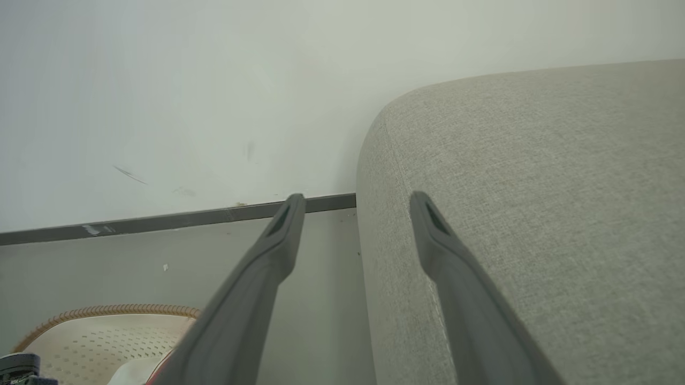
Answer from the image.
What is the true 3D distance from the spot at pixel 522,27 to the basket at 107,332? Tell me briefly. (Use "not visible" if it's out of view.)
~75.2 centimetres
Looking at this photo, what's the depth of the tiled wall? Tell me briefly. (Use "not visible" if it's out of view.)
not visible
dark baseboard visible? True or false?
True.
